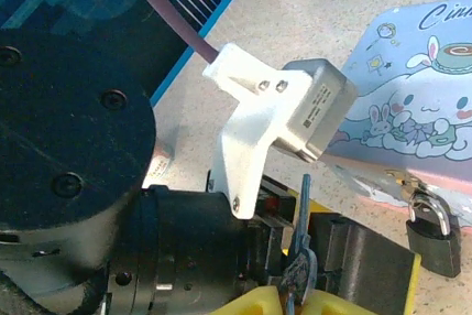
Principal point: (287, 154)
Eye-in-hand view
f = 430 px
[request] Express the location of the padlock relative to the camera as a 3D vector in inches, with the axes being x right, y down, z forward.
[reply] [3.2, 1.9, 9.5]
